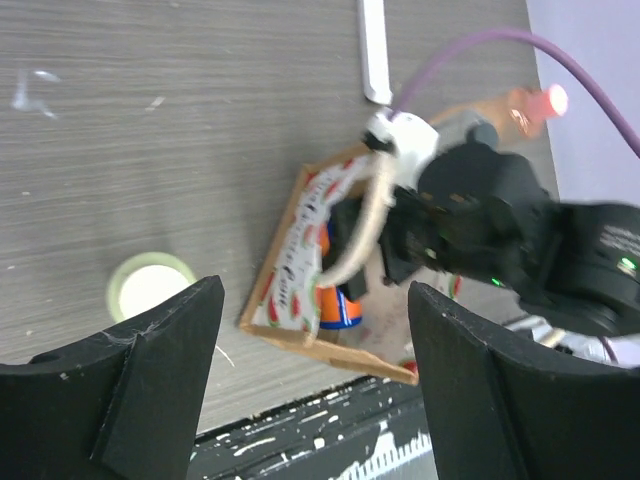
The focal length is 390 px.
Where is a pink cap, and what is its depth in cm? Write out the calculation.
Position in the image: (550, 104)
Opposite edges: (541, 92), (551, 117)
Apparent span = sqrt((551 - 541)^2 + (117 - 92)^2) = 27 px
Actual span ≈ 2.9 cm
Depth = focal length * actual span / apparent span = 390 * 2.9 / 27 = 41.9 cm
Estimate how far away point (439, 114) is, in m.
0.609
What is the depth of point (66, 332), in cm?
38.7
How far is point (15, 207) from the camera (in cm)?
37.6
